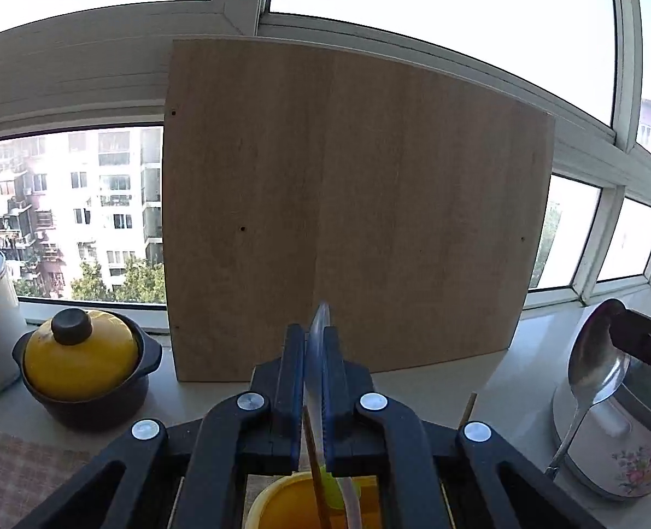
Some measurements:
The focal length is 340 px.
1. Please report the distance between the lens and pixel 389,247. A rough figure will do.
406 mm
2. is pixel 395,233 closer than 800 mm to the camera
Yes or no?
yes
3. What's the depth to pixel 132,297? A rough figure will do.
485 mm
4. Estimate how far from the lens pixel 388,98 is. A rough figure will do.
343 mm
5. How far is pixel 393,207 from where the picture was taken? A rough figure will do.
389 mm
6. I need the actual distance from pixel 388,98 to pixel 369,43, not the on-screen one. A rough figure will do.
114 mm
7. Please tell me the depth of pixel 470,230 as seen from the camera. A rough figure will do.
430 mm
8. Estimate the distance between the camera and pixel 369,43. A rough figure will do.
378 mm
